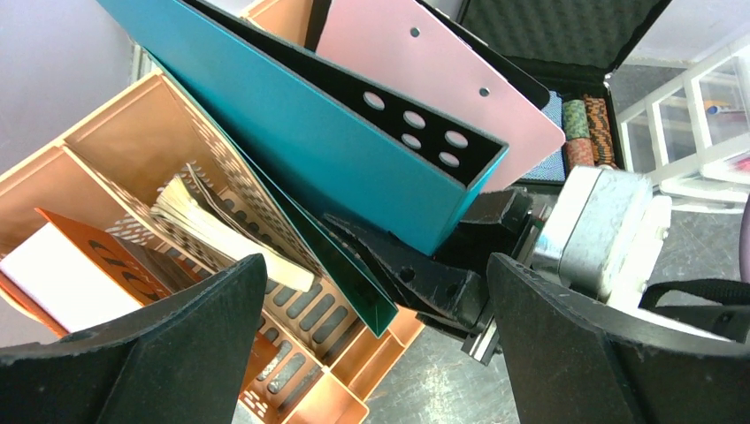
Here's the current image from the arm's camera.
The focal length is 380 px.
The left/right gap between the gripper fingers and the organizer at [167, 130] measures 0.17 m to the left.
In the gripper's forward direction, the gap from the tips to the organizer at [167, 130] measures 0.16 m.
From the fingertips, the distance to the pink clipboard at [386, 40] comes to 0.23 m.
